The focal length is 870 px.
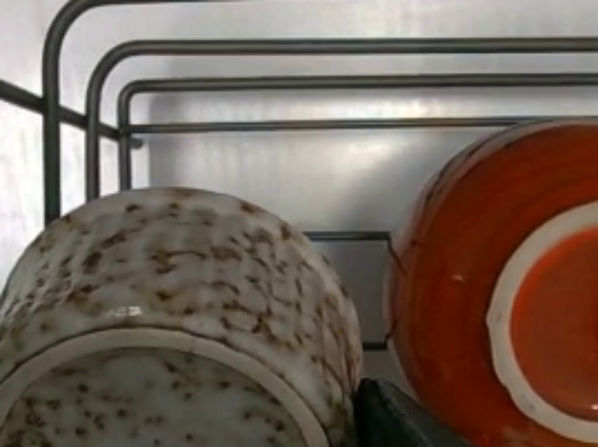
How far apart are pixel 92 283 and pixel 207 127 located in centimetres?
13.3

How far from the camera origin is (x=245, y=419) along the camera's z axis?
4.90 inches

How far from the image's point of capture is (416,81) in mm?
254

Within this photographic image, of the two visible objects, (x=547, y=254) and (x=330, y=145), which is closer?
(x=547, y=254)

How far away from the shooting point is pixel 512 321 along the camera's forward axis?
17.5cm

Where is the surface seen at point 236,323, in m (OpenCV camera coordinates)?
(-0.009, 0.014, 0.122)

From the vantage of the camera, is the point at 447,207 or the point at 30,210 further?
the point at 30,210

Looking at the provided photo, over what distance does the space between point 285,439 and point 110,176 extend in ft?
0.477

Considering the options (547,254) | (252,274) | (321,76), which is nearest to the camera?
(252,274)

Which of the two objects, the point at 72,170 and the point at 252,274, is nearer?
the point at 252,274

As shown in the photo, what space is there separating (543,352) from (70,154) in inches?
5.73

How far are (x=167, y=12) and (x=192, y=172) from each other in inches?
1.82

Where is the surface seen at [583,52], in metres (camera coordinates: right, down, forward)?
(0.079, -0.048, 0.259)

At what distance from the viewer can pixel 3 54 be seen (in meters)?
0.250

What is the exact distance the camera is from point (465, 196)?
0.187 metres

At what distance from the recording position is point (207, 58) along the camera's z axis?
0.831ft

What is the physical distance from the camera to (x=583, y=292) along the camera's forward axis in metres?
0.176

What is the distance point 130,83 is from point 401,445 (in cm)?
16.2

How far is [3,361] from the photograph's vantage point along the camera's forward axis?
121 mm

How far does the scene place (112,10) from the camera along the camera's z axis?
251 millimetres

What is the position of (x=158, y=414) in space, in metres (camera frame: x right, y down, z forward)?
(-0.020, 0.028, 0.124)

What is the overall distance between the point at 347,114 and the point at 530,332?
0.332 feet

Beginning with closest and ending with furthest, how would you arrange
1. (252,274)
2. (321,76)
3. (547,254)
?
(252,274), (547,254), (321,76)
